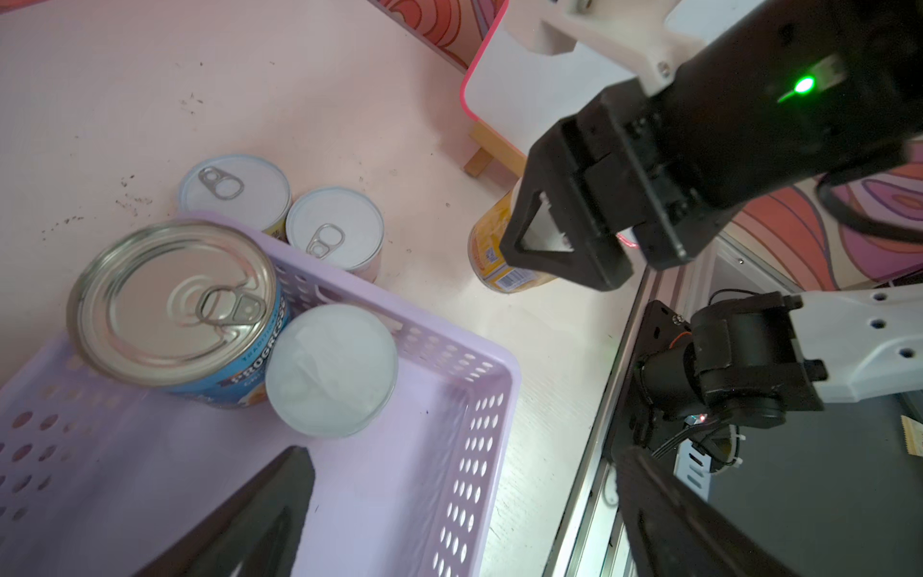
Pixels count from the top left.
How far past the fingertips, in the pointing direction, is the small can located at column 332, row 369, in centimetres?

8.9 centimetres or so.

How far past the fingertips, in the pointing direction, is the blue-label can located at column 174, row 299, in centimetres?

8.2 centimetres or so.

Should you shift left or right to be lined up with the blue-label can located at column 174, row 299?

I'd say left.

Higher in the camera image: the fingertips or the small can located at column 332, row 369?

The small can located at column 332, row 369 is higher in the camera image.

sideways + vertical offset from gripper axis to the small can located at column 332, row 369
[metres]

Move the gripper 0.078 metres left and 0.043 metres down.

